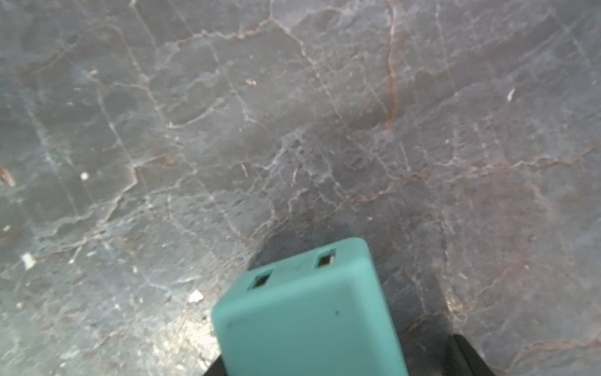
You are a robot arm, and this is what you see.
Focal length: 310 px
Depth to the point at (x=226, y=44), please.
A: 4 inches
B: 6 inches
A
Is the point at (x=305, y=332) further back in the scene than the point at (x=18, y=92)?
A: No
B: Yes
A
Please report the distance between the lens and the point at (x=122, y=323). No need to be exact.
4 inches.
In the actual world, the point at (x=509, y=19) is how far from the point at (x=305, y=332)?
A: 6 inches
B: 4 inches
B
Give the depth of the point at (x=432, y=144) relative to the camera. No need to be exact.
3 inches.
camera to the point at (x=437, y=289) distance pls
A: 4 inches
B: 2 inches
C: 8 inches
D: 6 inches
A
From where this photo was taken, how far away is the point at (x=509, y=19)?
A: 7 inches
B: 3 inches
B
